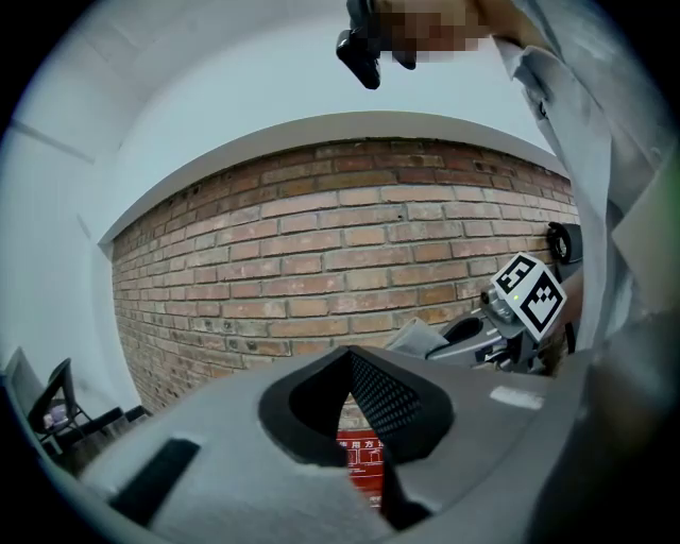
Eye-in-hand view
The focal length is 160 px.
The real-world distance between the spot at pixel (199, 215) and the spot at pixel (469, 296) is approximately 96.2 centimetres.
From the lens, the spot at pixel (199, 215) is about 47.0 centimetres away.
Of the two, the spot at pixel (200, 262) and the spot at pixel (469, 296), the farther is the spot at pixel (200, 262).
Of the spot at pixel (462, 343) and the spot at pixel (346, 194), the camera is farther from the spot at pixel (346, 194).
From the camera's viewpoint, the closer of the spot at pixel (444, 341) and the spot at pixel (247, 351) is the spot at pixel (444, 341).
